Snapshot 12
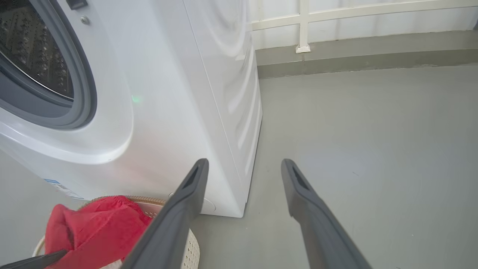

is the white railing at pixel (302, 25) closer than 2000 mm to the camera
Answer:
Yes.
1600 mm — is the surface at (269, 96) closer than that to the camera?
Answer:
Yes.
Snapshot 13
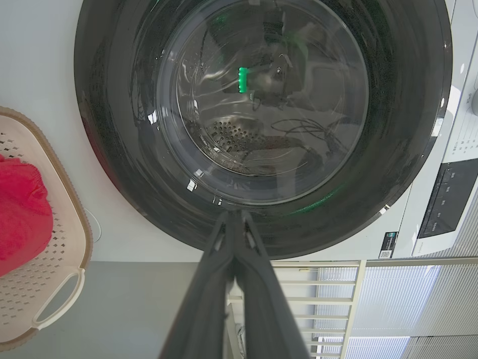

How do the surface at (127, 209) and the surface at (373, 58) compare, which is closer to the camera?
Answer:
surface at (373, 58)
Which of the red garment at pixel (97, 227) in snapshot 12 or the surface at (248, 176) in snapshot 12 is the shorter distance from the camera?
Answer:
red garment at pixel (97, 227) in snapshot 12
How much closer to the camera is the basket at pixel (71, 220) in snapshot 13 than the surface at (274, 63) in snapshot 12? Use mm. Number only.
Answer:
435
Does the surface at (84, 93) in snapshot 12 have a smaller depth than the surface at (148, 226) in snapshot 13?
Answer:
Yes.
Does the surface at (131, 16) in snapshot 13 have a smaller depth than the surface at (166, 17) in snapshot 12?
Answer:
No.
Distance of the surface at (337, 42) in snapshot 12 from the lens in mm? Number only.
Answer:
921
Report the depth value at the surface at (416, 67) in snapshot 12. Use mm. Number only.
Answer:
751
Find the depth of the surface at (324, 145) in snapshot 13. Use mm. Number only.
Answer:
346
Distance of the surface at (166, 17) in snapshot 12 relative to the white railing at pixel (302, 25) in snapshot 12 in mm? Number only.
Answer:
825
